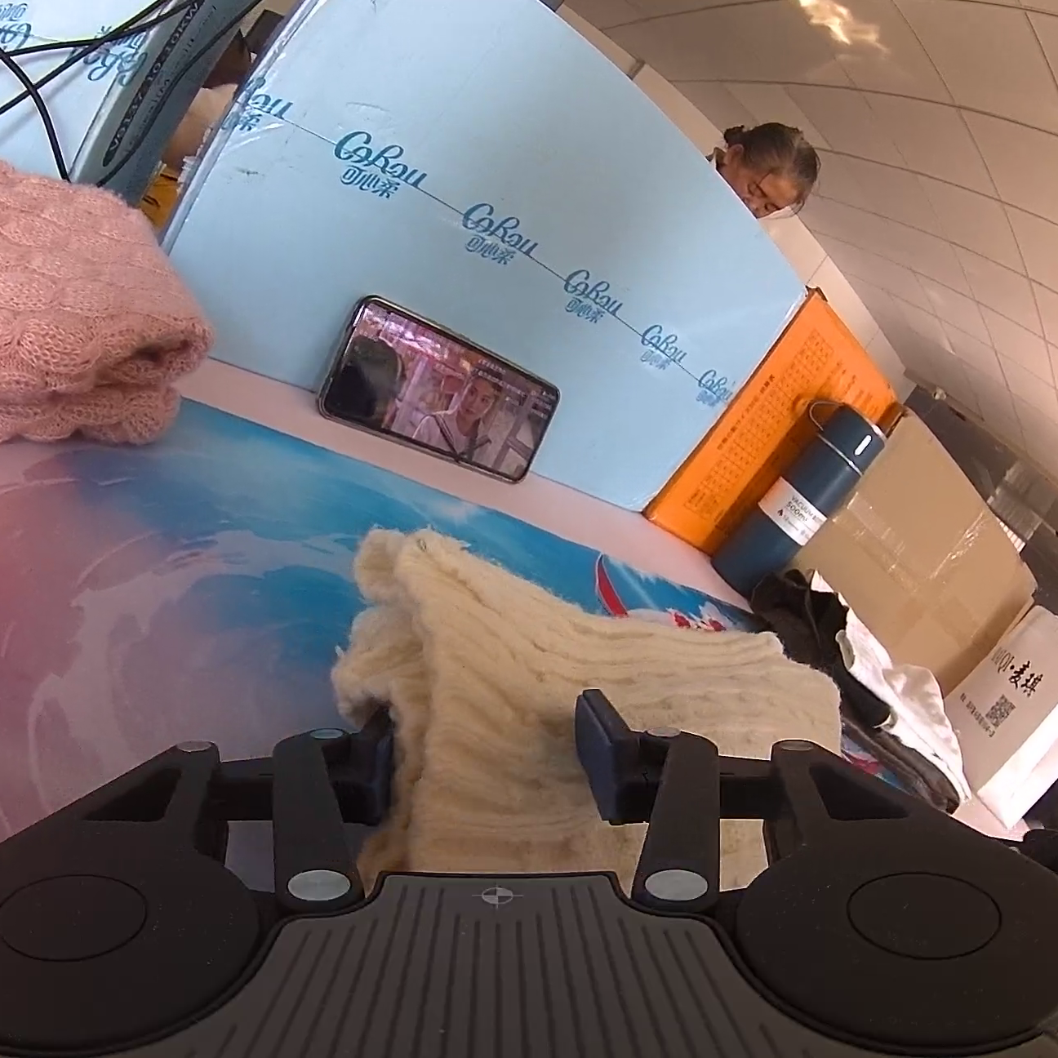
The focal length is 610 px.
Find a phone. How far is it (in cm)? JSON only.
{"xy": [436, 388], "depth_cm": 36.7}
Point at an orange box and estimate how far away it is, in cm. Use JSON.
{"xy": [776, 437], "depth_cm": 57.2}
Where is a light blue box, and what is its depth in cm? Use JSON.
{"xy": [498, 201], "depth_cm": 31.5}
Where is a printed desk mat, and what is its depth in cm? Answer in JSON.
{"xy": [49, 585], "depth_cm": 13.4}
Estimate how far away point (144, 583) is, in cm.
15.9
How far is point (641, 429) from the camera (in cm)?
50.2
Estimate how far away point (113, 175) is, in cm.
24.6
